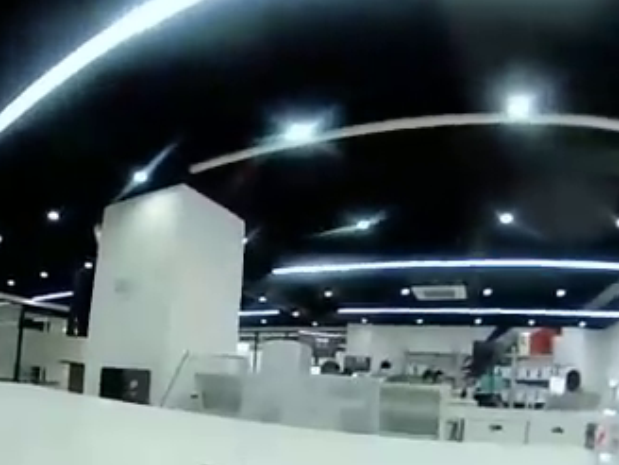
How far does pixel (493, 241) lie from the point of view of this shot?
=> Estimated at 4590 mm.
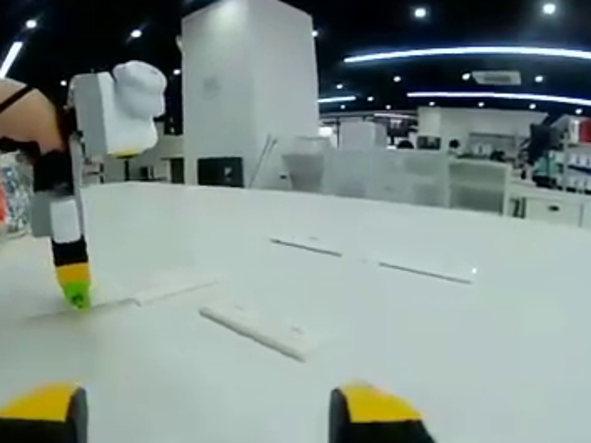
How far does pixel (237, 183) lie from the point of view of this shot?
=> Estimated at 2892 mm.
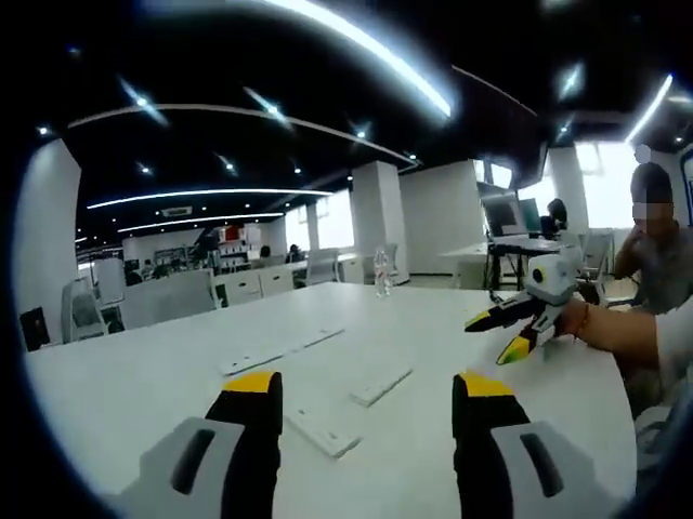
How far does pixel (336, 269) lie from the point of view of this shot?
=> Estimated at 2784 mm.
